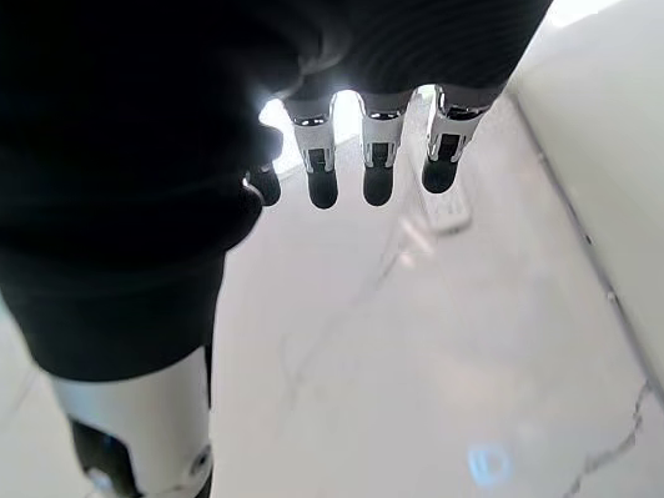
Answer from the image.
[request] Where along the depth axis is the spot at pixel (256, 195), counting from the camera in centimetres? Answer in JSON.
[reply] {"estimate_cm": 8}
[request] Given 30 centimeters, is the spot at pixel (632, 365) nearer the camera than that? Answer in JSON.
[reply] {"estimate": false}
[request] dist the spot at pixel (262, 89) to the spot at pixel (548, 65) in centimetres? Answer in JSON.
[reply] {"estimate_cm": 64}
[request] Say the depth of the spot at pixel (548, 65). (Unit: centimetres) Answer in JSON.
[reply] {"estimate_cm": 57}
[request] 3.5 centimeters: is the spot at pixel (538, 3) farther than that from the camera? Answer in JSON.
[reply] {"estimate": true}
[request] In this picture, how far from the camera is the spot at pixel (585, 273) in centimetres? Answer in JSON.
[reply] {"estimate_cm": 60}
